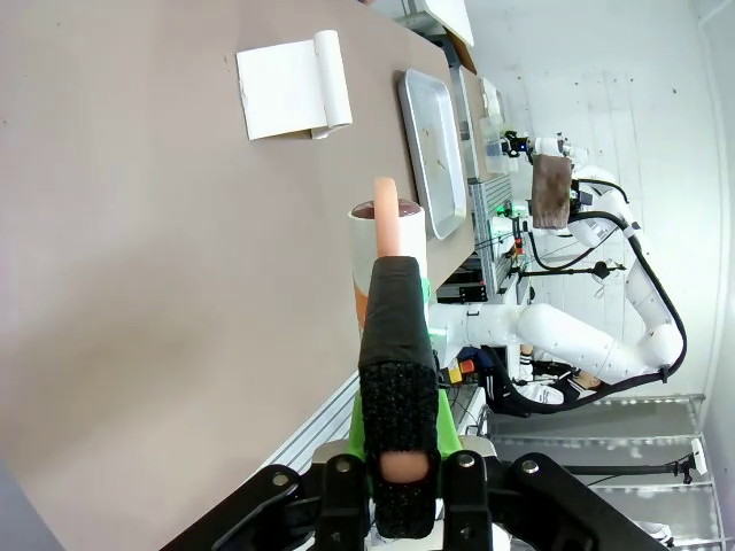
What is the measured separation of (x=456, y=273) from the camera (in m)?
2.350

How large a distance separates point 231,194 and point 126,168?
12.1 centimetres

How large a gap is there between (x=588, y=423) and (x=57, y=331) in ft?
14.043

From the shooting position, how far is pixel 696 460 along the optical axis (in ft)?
1.686

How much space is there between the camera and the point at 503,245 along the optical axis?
2.120m

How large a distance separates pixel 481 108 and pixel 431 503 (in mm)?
2310

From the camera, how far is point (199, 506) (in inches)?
13.22

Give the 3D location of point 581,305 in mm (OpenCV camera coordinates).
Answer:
(1975, 219, 3502)

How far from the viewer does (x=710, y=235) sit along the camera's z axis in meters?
2.753

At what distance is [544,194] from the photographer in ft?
2.744

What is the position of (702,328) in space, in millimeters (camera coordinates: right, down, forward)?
(3141, 438, 3002)

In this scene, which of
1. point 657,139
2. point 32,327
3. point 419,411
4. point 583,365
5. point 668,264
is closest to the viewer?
point 419,411

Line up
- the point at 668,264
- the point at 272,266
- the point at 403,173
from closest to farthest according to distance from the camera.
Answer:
1. the point at 272,266
2. the point at 403,173
3. the point at 668,264

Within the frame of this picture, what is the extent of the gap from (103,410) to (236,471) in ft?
0.544

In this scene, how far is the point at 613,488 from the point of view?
8.647ft

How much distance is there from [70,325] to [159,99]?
0.207m

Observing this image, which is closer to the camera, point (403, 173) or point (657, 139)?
point (403, 173)

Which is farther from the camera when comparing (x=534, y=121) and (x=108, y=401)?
(x=534, y=121)

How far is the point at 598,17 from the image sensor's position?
2.619 metres

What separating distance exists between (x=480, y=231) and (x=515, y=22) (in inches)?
89.11

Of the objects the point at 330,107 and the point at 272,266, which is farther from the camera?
the point at 272,266

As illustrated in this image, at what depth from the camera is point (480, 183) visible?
2.035m

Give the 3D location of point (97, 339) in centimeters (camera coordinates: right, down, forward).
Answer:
(-20.5, 4.3, 26.8)
